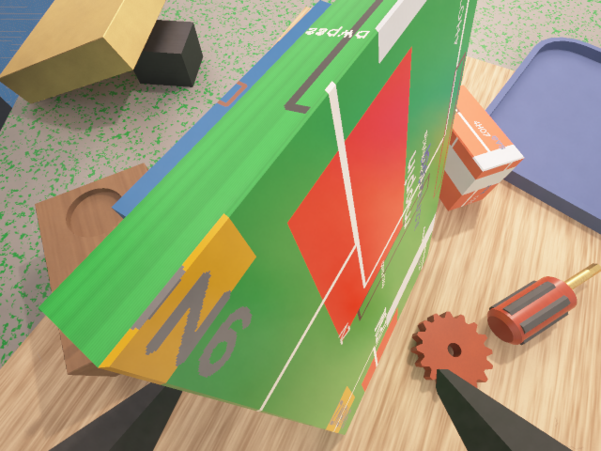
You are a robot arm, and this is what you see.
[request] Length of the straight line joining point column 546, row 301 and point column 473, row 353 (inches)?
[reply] 2.1 inches
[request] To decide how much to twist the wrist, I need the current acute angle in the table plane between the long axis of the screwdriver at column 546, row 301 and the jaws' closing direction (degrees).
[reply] 28°
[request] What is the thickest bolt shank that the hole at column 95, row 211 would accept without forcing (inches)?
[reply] 1.3 inches
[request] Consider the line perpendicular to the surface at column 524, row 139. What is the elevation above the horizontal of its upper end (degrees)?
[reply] 90°
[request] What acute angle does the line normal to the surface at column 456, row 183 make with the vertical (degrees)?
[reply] 90°
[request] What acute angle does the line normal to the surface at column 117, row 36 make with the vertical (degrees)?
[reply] 69°
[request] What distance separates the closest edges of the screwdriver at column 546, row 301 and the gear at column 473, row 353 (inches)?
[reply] 0.4 inches
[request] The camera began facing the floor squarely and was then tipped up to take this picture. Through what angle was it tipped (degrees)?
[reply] 26°
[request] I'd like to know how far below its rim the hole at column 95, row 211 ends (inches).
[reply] 0.2 inches
